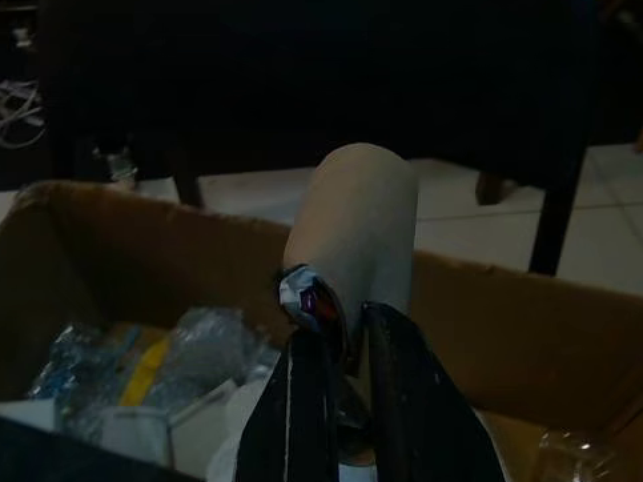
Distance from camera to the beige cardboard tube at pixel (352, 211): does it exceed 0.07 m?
yep
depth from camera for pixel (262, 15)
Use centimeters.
around 39.8 cm
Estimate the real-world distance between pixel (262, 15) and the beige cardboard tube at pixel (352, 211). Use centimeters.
around 32.1 cm
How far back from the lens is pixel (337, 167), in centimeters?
around 14.2 cm
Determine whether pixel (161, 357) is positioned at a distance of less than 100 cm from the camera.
yep
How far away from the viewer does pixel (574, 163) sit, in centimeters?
around 39.3 cm
